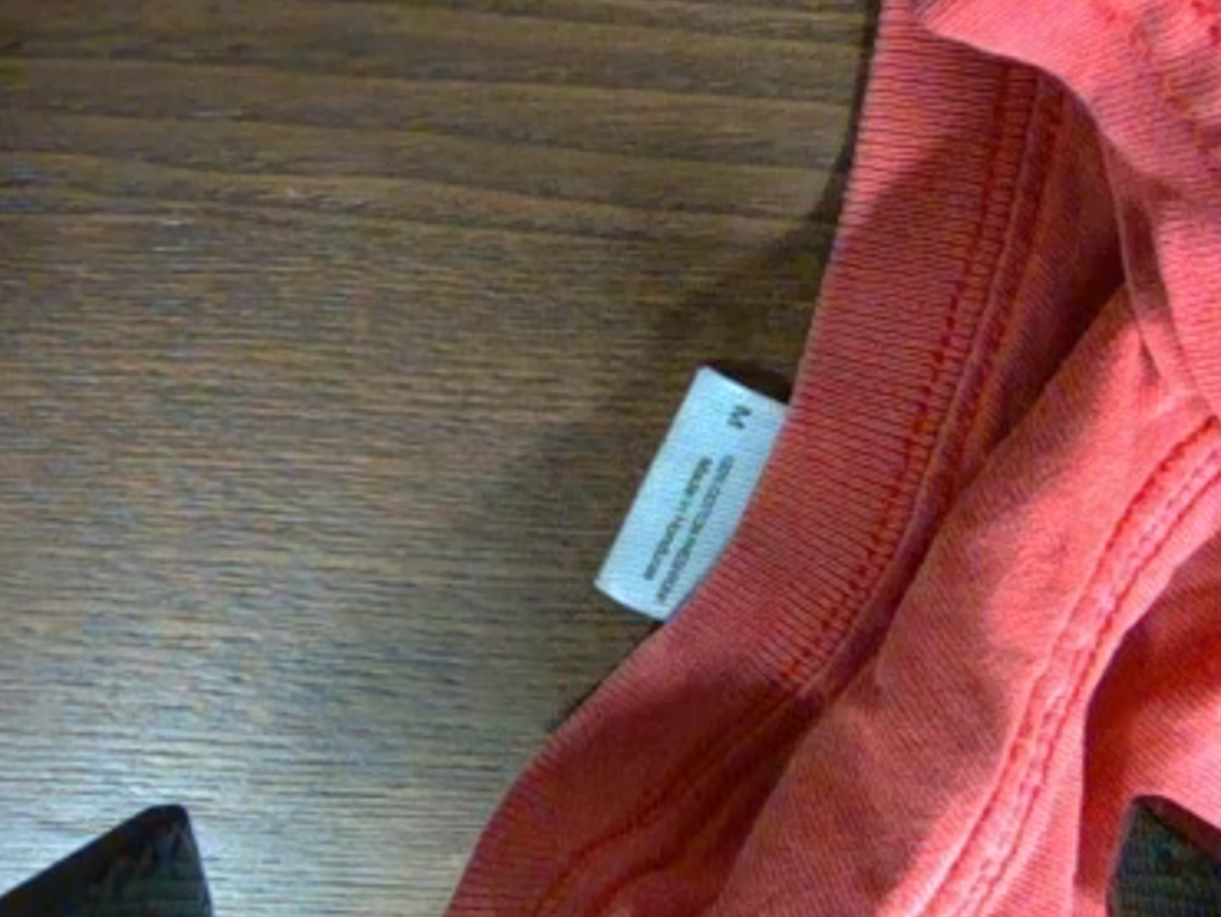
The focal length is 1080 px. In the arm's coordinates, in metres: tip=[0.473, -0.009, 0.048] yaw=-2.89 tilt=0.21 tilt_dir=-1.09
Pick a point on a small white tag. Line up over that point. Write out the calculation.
Small white tag: pixel (674, 532)
Spot straight below the gripper: (678, 655)
Gap right in the picture: about 0.000 m
Gap up in the picture: about 0.015 m
Picture right, in the arm's axes = (cos(yaw), sin(yaw)) = (cos(-2.89), sin(-2.89)) = (-0.969, -0.249)
Picture up, in the arm's axes = (-sin(yaw), cos(yaw)) = (0.249, -0.969)
Move = gap right * picture right + gap up * picture up = 0.000 * (-0.969, -0.249) + 0.015 * (0.249, -0.969) = (0.004, -0.015) m
Goal = tip + move = (0.473, -0.009) + (0.004, -0.015) = (0.477, -0.024) m
Distance to move = sqrt(0.004^2 + (-0.015)^2) = 0.016 m
Lined up before the move (within 0.02 m)? 0.016 < 0.02, so yes
